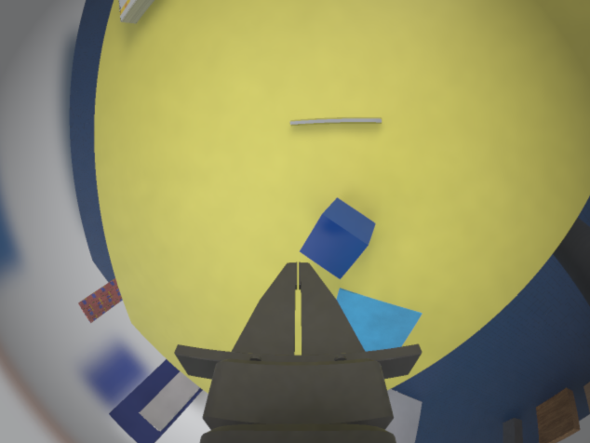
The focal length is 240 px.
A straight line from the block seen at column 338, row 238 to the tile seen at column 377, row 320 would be 0.133 metres long.
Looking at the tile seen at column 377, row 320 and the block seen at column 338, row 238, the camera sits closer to the block.
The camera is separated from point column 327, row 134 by 0.195 metres.
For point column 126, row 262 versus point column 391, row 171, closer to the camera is point column 391, row 171.
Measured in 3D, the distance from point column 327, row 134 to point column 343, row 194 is 0.056 metres.
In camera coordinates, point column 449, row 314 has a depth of 0.205 metres.
